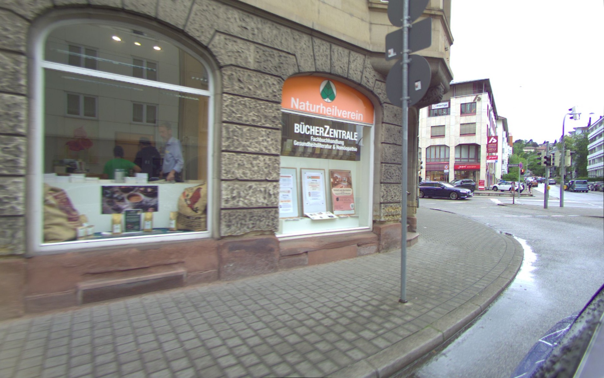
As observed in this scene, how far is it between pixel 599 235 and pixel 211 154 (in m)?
10.5

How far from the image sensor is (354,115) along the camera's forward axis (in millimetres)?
6028

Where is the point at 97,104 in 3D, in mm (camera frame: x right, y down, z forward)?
(-4809, -1864, 7493)

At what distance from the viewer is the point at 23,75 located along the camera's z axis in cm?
305

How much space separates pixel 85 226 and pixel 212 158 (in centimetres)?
172

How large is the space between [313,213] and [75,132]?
5864 mm

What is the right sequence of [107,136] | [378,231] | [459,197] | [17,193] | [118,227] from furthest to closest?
[459,197] → [107,136] → [378,231] → [118,227] → [17,193]

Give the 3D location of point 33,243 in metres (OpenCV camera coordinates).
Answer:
(-2.71, 0.57, 3.19)

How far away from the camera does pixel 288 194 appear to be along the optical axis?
222 inches

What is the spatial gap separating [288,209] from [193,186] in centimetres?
174

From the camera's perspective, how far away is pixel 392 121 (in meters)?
6.23

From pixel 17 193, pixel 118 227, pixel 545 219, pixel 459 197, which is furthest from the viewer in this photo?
pixel 459 197

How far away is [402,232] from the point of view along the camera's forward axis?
654cm

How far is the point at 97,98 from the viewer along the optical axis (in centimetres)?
750

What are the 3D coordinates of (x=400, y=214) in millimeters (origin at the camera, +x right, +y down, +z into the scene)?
(2579, 708, 7855)

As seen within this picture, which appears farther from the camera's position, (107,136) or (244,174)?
(107,136)

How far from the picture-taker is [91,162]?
7.44m

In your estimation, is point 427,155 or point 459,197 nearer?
point 459,197

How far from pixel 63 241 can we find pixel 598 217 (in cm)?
1710

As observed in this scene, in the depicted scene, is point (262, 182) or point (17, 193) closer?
point (17, 193)

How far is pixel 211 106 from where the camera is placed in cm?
441

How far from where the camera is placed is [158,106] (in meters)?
8.30

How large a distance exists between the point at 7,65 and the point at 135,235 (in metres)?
2.13
